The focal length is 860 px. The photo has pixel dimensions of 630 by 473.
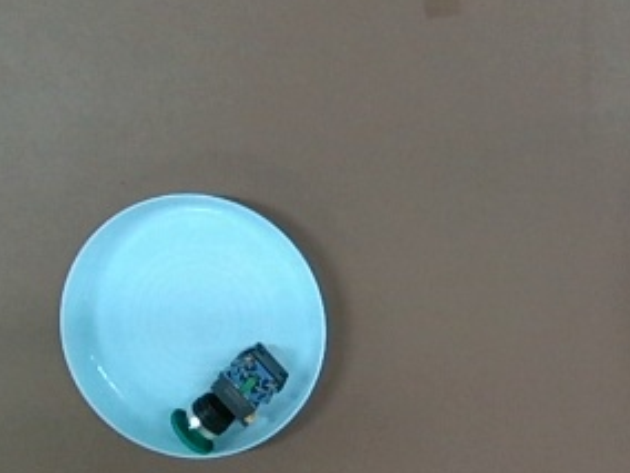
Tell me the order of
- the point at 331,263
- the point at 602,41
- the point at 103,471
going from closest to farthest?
1. the point at 602,41
2. the point at 331,263
3. the point at 103,471

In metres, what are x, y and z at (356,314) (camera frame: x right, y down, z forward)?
(0.030, 0.054, 0.603)

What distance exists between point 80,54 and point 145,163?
0.09 m

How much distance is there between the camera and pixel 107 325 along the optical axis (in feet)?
2.07

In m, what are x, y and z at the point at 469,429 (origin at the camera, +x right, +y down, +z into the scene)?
(0.109, 0.136, 0.598)

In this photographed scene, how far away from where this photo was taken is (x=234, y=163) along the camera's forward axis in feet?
1.99

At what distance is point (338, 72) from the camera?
58.6 cm

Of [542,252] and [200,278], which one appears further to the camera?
[200,278]

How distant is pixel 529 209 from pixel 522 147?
0.04 meters

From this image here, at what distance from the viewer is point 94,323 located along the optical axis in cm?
63.1

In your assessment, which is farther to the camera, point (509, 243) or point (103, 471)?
point (103, 471)

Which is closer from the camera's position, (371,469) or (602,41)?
(602,41)

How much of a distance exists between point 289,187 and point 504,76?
6.49 inches

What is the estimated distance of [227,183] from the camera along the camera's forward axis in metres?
0.61

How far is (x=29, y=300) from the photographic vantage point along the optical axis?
0.64m

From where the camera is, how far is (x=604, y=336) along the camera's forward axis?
574 mm

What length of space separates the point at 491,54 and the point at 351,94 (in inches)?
3.85

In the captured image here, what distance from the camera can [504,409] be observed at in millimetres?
592

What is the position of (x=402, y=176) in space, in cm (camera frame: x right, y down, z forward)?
(6.1, -4.1, 58.6)

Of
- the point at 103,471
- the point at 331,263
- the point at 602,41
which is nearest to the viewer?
the point at 602,41

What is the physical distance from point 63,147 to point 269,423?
240 mm

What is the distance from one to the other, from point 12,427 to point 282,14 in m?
0.36

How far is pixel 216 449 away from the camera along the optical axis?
24.01 inches
